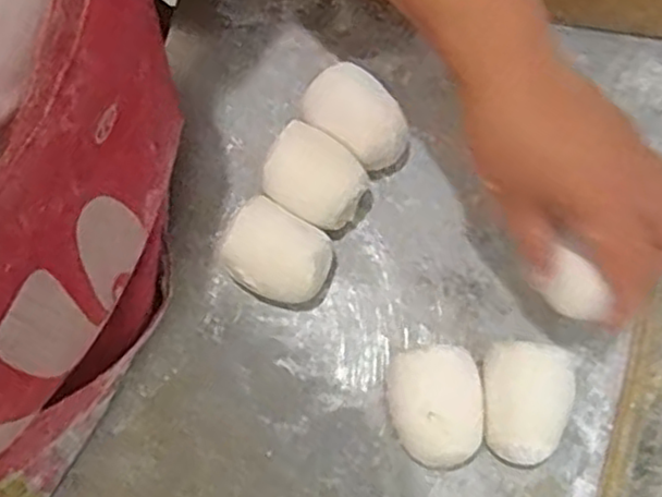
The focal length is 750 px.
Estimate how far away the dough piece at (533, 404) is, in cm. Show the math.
Endpoints: (526, 342), (526, 468)
True size: about 7.1 cm
Apparent size = 468 - 342 = 126 px
Depth = focal length * true size / apparent size = 750 * 7.1 / 126 = 42.3 cm
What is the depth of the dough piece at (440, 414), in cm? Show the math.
Endpoints: (434, 345), (434, 470)
True size: about 7.0 cm
Apparent size = 470 - 345 = 125 px
Depth = focal length * true size / apparent size = 750 * 7.0 / 125 = 42.0 cm
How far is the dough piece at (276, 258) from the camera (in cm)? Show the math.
Endpoints: (226, 227), (325, 287)
True size: about 6.9 cm
Apparent size = sqrt((325 - 226)^2 + (287 - 227)^2) = 116 px
Depth = focal length * true size / apparent size = 750 * 6.9 / 116 = 44.6 cm
